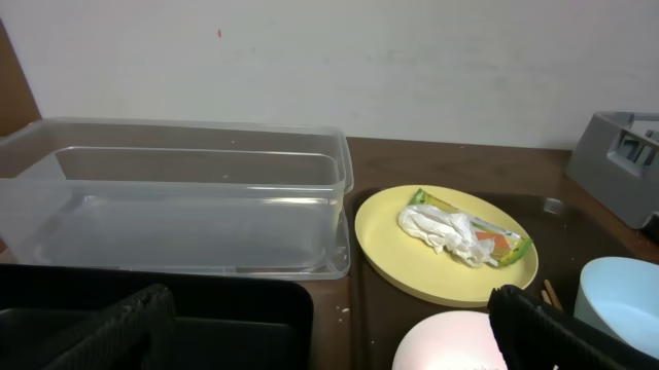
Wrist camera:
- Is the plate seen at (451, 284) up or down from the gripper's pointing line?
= down
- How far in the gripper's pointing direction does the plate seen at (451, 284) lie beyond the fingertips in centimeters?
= 17.3
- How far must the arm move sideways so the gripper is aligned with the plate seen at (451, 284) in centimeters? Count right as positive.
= 11.4
